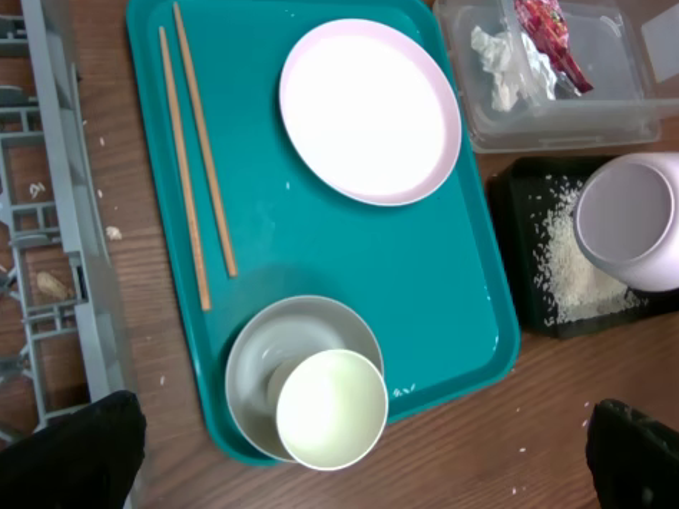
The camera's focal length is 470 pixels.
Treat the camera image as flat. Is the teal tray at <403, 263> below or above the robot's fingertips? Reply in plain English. In the camera image, the teal tray at <403, 263> is above the robot's fingertips.
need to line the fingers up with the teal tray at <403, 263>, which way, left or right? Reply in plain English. To line up with the teal tray at <403, 263>, the gripper must shift right.
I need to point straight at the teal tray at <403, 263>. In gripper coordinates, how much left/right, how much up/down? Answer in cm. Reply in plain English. The alignment correction needed for the teal tray at <403, 263> in the gripper's own frame is 3.3 cm right and 13.3 cm down.
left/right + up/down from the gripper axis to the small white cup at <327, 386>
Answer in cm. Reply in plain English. The sideways and vertical offset from the gripper's axis to the small white cup at <327, 386> is 2.7 cm left and 14.2 cm down.
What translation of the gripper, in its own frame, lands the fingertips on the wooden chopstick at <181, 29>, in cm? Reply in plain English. The TCP reaches the wooden chopstick at <181, 29> after a tool-frame translation of 15.9 cm left, 6.9 cm up and 36.4 cm forward.
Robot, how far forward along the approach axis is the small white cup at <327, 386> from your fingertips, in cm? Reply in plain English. The along-axis distance from the fingertips to the small white cup at <327, 386> works out to 16.6 cm.
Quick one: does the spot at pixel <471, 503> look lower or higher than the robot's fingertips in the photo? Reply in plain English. The spot at pixel <471, 503> is lower in the photo.
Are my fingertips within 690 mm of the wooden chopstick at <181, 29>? Yep.
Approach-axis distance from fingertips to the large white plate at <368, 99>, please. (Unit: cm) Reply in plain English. For the fingertips to be even with the large white plate at <368, 99>, the arm must advance 40.3 cm.
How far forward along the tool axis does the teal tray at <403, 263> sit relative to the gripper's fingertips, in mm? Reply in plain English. Counting only the direction the gripper points, the teal tray at <403, 263> is ahead of the jaw tips by 323 mm.
